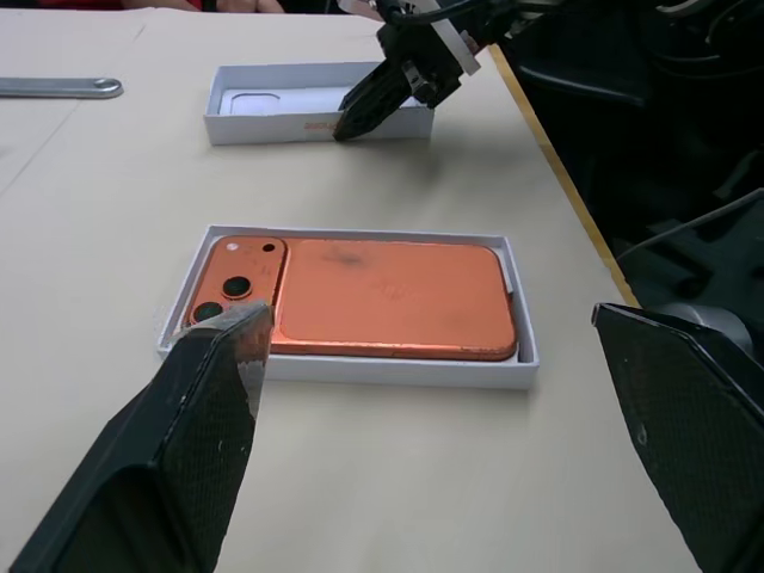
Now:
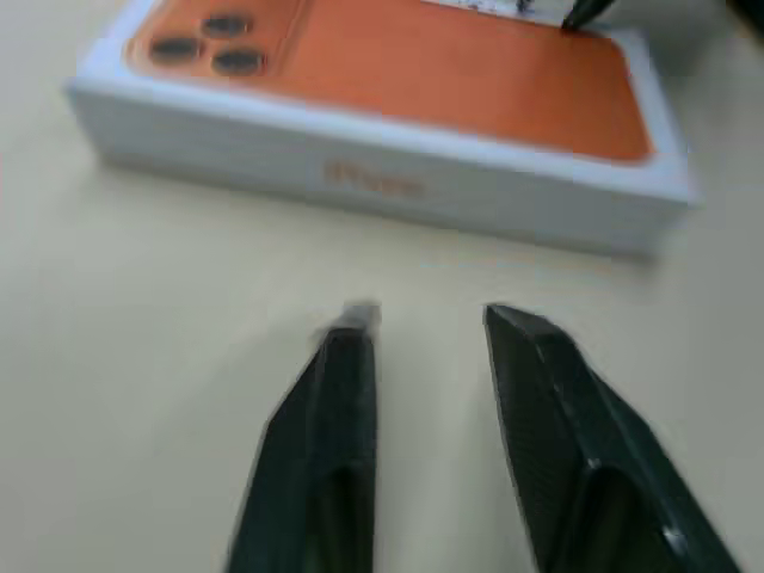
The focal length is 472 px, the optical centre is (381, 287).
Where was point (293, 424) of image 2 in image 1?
on the gripper
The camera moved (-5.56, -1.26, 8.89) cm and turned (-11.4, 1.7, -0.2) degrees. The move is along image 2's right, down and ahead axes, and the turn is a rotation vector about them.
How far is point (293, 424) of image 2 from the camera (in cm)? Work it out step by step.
In image 1: it moves with the camera, so can't triangulate
Depth by eye ≈ 6.7 cm
